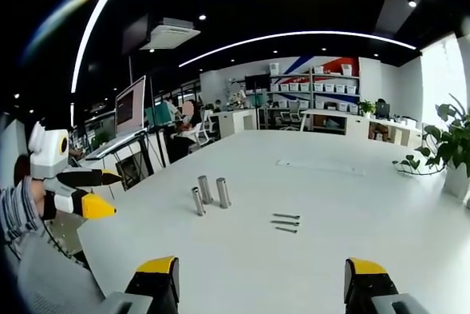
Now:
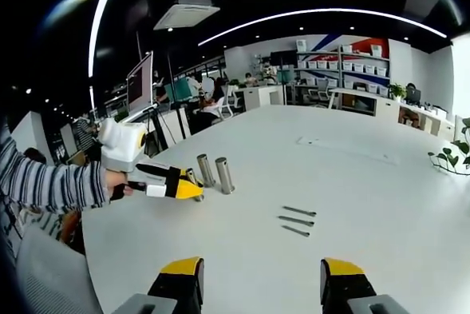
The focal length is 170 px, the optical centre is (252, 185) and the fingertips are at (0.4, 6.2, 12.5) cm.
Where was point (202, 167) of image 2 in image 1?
[202, 186]
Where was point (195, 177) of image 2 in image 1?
[199, 195]
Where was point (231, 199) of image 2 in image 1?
[229, 212]
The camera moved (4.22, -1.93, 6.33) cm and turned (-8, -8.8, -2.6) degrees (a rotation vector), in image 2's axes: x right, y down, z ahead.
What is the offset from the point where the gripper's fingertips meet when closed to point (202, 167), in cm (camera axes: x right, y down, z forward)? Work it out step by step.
In image 1: (202, 186)
Lens distortion: small
Without the rotation = (202, 186) rotated by (8, 8.8, 2.6) degrees = (230, 161)
Parallax in x = 230 − 202 = 28 px
Pixels from centre = 230 − 252 = -22 px
Depth = (focal length × move right − pixels from centre × move ahead) ÷ parallax = (170 × 4.22 − (-22) × 6.33) ÷ 28 = (717.4 − (-139.26)) ÷ 28 = 856.66 ÷ 28 = 30.6 cm
Right of the camera ≈ -9.5 cm
Down from the camera ≈ -3.5 cm
Offset = (right, down, depth) − fingertips = (-9.5, -3.5, 30.6) − (0.4, 6.2, 12.5) = (-9.9, -9.7, 18.1) cm
Between the fingers? no
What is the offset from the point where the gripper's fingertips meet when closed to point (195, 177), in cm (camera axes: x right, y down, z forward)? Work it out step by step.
In image 1: (199, 195)
Lens distortion: small
Without the rotation = (199, 195) rotated by (8, 8.8, 2.6) degrees = (227, 169)
Parallax in x = 227 − 195 = 32 px
Pixels from centre = 227 − 252 = -25 px
Depth = (focal length × move right − pixels from centre × move ahead) ÷ parallax = (170 × 4.22 − (-25) × 6.33) ÷ 32 = (717.4 − (-158.25)) ÷ 32 = 875.65 ÷ 32 = 27.4 cm
Right of the camera ≈ -9.7 cm
Down from the camera ≈ -1.4 cm
Offset = (right, down, depth) − fingertips = (-9.7, -1.4, 27.4) − (0.4, 6.2, 12.5) = (-10.1, -7.6, 14.9) cm
Between the fingers? no
